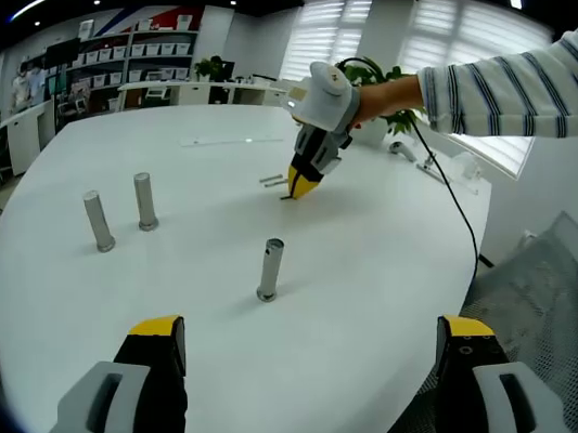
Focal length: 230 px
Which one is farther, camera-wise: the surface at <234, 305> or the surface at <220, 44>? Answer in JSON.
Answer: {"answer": "surface at <220, 44>"}
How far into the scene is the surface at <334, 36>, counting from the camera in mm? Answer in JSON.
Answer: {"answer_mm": 2691}
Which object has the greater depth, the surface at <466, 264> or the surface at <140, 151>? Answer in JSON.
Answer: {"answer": "surface at <140, 151>"}
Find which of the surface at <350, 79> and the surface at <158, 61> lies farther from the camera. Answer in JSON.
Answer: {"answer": "surface at <158, 61>"}
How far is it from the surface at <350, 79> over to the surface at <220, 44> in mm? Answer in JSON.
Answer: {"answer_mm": 4998}
